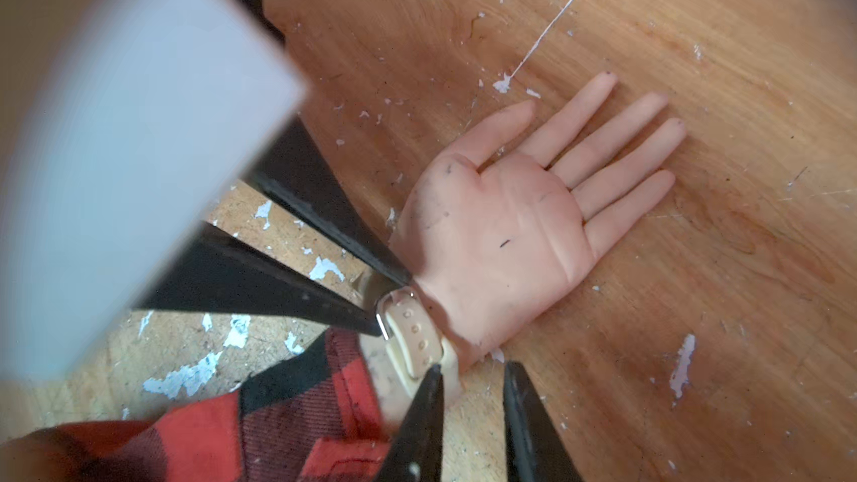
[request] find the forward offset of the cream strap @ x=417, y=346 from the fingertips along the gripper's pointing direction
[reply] 2.3 centimeters
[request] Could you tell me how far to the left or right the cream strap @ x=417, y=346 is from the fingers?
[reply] left by 2.1 centimeters
